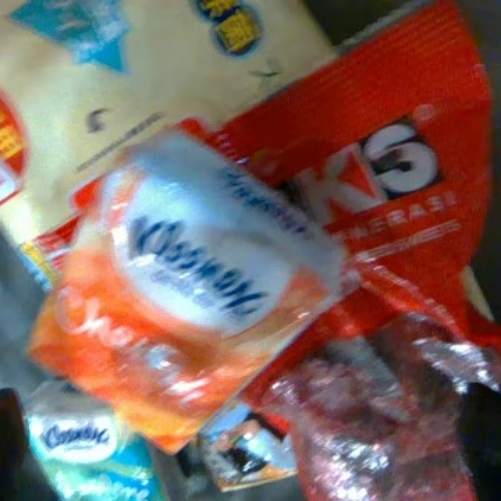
**In terms of horizontal position, is the yellow packet @ x=50, y=84 to the right of the gripper? Return JSON.**
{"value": false}

**In image terms, is the needed movement of the red bag @ x=411, y=183 to the left or to the right to align it with the gripper? Return JSON.**
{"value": "left"}

**Going by the picture alone, is the red bag @ x=411, y=183 up or down from the yellow packet @ x=50, y=84? One word. Return JSON.**
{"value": "down"}

